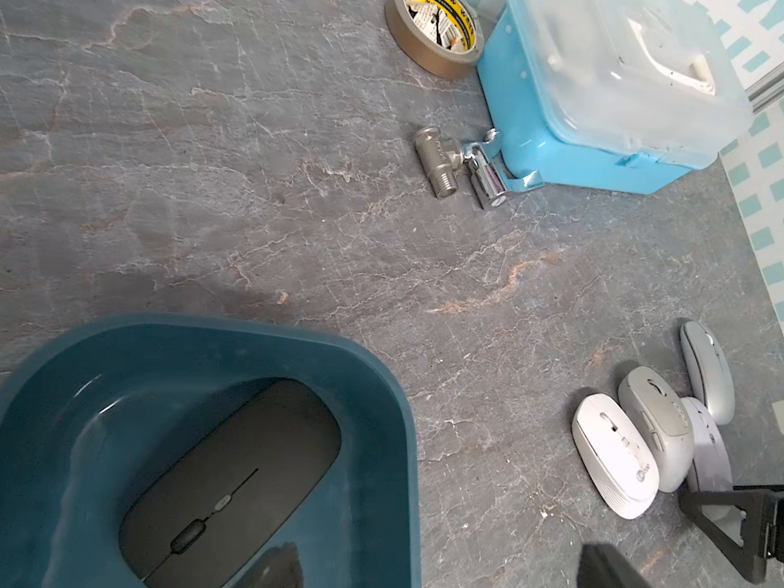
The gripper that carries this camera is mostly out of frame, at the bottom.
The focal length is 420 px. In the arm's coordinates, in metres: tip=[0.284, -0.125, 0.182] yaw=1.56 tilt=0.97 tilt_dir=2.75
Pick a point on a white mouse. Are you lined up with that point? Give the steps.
White mouse: at (612, 449)
Where the gripper would land if it went straight down: (284, 544)
Gap right in the picture ~ 0.245 m
Gap up in the picture ~ 0.063 m
Picture right, in the arm's axes = (cos(yaw), sin(yaw)) = (cos(1.56), sin(1.56)) = (0.011, 1.000)
Picture up, in the arm's axes = (-sin(yaw), cos(yaw)) = (-1.000, 0.011)
Move = gap right * picture right + gap up * picture up = 0.245 * (0.011, 1.000) + 0.063 * (-1.000, 0.011) = (-0.060, 0.246) m
Target = tip + move = (0.284, -0.125) + (-0.060, 0.246) = (0.224, 0.121) m
Length of the move = sqrt((-0.060)**2 + 0.246**2) = 0.253 m
Lined up (within 0.02 m)? 0.253 >= 0.02, so no
